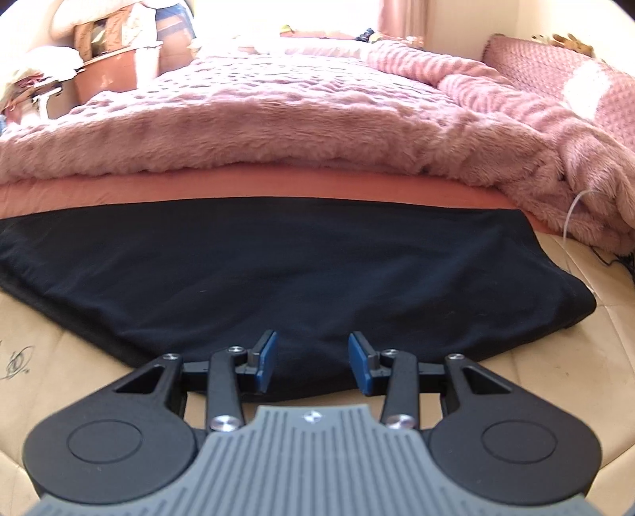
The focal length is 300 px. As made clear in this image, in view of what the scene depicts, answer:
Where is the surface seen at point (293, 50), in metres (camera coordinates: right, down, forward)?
(-0.133, -1.436, 1.578)

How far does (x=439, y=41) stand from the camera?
1.497 metres

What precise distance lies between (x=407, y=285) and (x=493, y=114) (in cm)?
37.0

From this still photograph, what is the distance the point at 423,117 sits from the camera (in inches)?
15.59

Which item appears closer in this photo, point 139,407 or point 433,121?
point 139,407

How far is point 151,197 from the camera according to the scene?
1.146 ft

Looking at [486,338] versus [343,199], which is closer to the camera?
[486,338]

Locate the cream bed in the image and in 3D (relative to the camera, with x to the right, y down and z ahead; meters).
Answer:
[556, 357], at (0.215, 0.080, 0.187)

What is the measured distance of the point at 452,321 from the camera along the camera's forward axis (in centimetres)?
20.2

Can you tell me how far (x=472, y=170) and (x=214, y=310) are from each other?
38.7 cm

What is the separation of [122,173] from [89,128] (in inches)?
4.37

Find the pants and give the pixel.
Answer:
(278, 270)

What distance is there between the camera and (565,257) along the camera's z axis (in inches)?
11.53

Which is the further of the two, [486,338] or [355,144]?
[355,144]

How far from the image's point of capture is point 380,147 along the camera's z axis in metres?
0.363

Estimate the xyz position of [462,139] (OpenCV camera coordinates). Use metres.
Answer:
(0.208, -0.177, 0.349)

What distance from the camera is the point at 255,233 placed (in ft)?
0.922

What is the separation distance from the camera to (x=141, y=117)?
1.108 feet

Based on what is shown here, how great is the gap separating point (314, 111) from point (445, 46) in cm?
202.9
